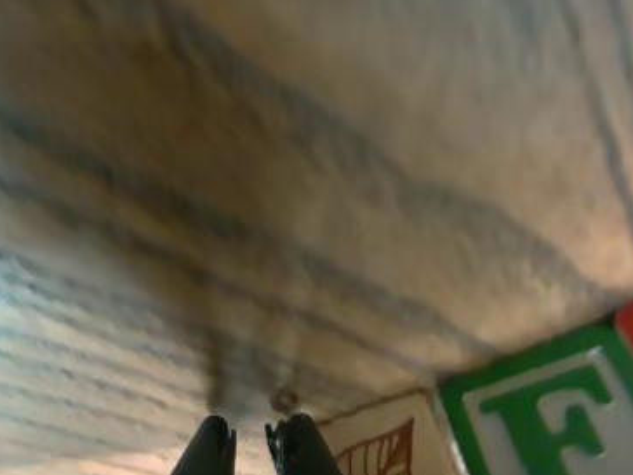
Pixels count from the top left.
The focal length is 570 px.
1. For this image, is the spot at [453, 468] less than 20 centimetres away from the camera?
Yep.
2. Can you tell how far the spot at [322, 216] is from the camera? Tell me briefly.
6.5 centimetres from the camera.
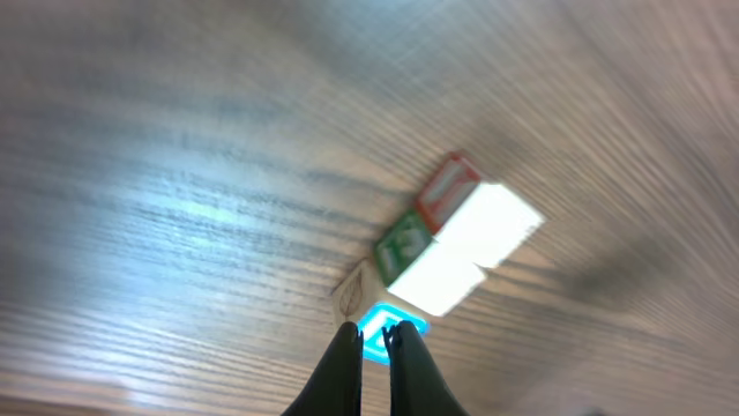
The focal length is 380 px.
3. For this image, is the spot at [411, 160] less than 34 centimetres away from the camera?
Yep.
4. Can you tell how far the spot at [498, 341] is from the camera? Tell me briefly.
24.0 centimetres from the camera.
